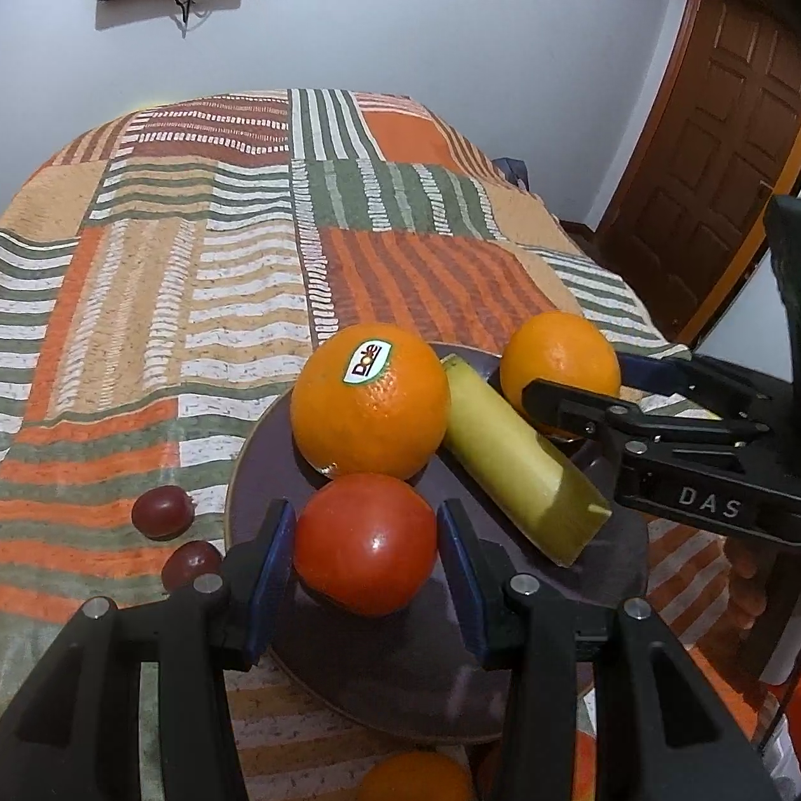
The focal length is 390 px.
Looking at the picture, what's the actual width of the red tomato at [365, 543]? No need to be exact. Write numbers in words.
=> Four centimetres
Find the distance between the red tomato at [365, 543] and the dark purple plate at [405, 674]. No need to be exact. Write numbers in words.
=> Six centimetres
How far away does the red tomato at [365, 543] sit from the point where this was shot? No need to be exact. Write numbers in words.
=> Eleven centimetres
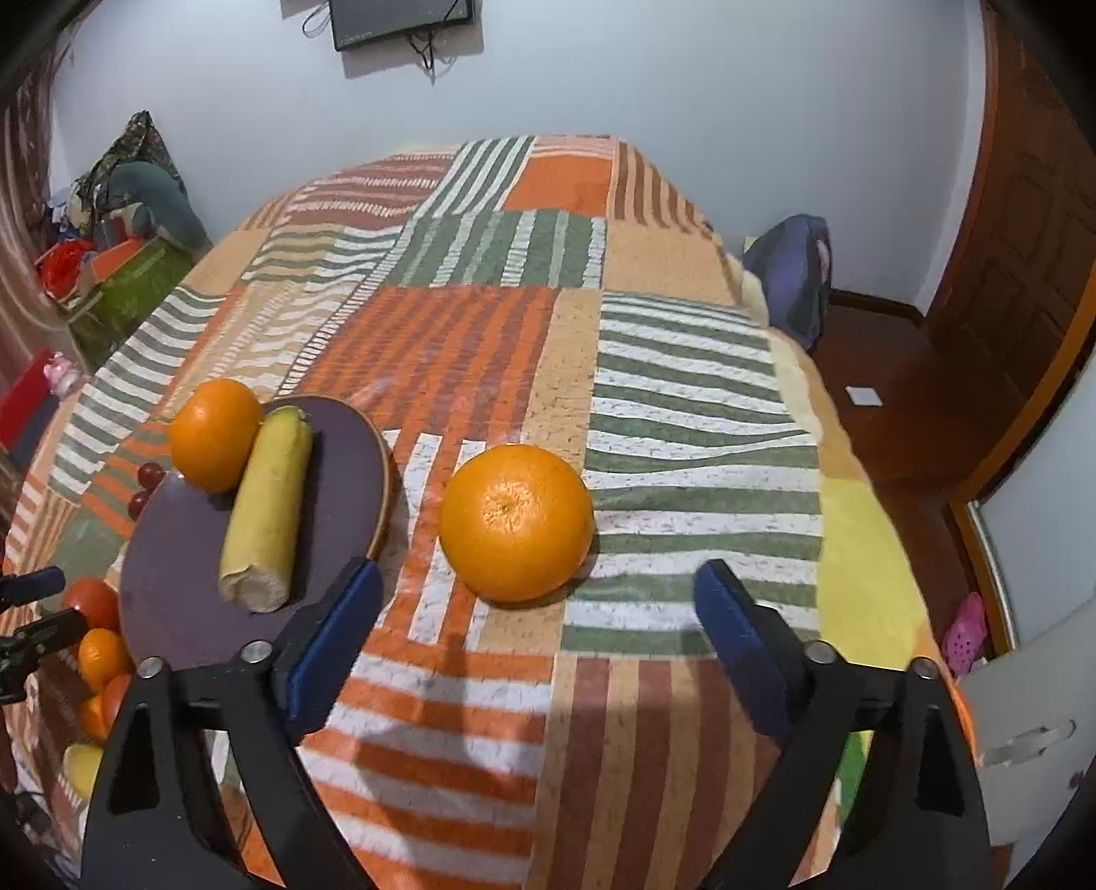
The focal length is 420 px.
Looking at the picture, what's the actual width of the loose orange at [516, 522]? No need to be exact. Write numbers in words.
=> Six centimetres
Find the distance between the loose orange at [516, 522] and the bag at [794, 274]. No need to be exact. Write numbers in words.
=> One hundred twenty-seven centimetres
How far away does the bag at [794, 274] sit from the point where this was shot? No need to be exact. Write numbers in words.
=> One hundred centimetres
